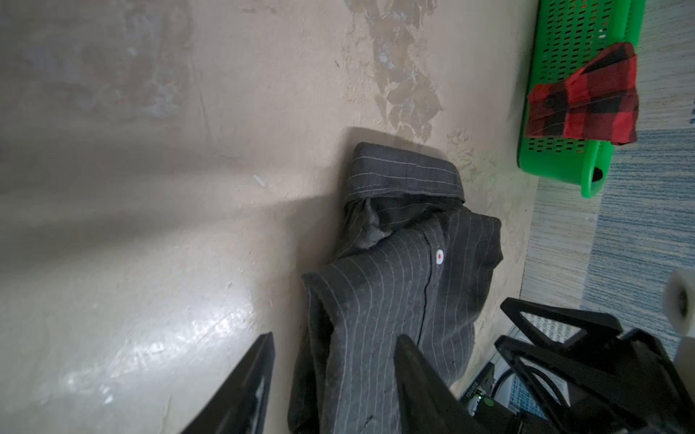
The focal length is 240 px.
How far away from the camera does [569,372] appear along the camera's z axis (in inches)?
6.84

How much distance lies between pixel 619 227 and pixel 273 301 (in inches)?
27.74

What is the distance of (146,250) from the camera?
0.12 meters

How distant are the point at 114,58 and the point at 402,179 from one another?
18.2 cm

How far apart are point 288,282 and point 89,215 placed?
0.11 meters

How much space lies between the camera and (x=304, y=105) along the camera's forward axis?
15.6 cm

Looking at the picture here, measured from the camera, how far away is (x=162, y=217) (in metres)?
0.12

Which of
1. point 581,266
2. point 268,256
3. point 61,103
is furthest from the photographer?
point 581,266

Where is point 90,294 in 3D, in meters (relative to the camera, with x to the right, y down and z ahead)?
(-0.107, 0.035, 0.106)

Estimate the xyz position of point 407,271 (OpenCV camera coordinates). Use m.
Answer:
(0.052, 0.041, 0.170)

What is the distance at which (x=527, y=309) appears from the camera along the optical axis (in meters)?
0.23

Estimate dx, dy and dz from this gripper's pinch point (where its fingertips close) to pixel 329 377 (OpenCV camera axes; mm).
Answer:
(-1, 36, 40)

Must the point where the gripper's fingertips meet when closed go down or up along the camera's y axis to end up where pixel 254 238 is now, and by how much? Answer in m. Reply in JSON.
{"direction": "up", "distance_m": 0.035}

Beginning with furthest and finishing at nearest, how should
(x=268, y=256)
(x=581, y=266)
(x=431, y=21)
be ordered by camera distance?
(x=581, y=266)
(x=431, y=21)
(x=268, y=256)

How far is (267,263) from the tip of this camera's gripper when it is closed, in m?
0.08

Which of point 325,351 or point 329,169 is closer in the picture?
point 325,351

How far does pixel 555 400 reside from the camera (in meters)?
0.20

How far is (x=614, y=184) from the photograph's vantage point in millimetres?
491

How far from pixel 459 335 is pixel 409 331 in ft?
0.32

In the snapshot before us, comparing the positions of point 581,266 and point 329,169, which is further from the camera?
point 581,266

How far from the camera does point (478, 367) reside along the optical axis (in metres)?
0.47

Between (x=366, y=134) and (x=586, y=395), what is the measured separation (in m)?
0.25

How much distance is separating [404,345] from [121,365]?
0.437 ft

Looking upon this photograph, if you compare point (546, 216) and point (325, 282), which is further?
point (546, 216)

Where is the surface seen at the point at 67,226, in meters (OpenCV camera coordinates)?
(-0.109, 0.007, 0.099)

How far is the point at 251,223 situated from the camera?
14.6cm

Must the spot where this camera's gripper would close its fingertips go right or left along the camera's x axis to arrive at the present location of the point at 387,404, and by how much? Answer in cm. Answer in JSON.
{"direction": "right", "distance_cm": 4.2}
